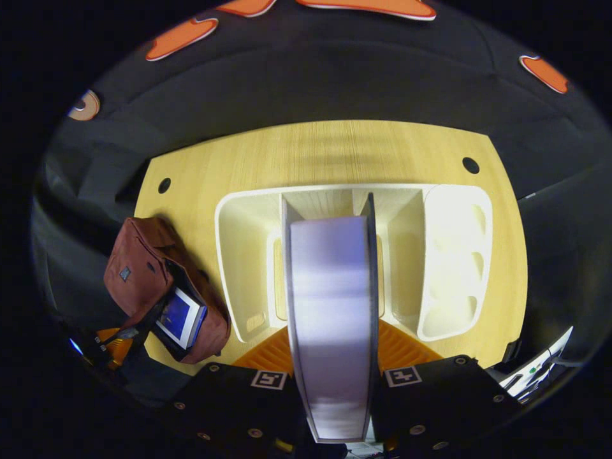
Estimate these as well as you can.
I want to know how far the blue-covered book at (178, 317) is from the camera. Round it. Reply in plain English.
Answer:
The camera is separated from the blue-covered book at (178, 317) by 14 inches.
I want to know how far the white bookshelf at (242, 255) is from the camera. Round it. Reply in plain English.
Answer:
The camera is separated from the white bookshelf at (242, 255) by 12 inches.
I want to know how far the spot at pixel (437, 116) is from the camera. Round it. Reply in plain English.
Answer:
The camera is separated from the spot at pixel (437, 116) by 14 inches.
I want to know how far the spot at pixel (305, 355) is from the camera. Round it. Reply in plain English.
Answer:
The camera is separated from the spot at pixel (305, 355) by 3 inches.
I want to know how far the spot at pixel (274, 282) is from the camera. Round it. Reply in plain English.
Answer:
The camera is separated from the spot at pixel (274, 282) by 15 inches.
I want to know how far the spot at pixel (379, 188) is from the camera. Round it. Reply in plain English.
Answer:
The camera is separated from the spot at pixel (379, 188) by 8 inches.
